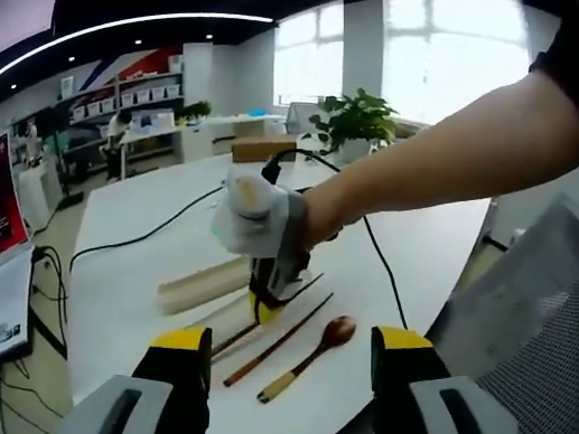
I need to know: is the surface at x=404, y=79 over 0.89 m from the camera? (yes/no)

Yes.

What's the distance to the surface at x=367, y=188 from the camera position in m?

0.22

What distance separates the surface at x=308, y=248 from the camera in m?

0.25

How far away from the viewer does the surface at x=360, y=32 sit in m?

2.18

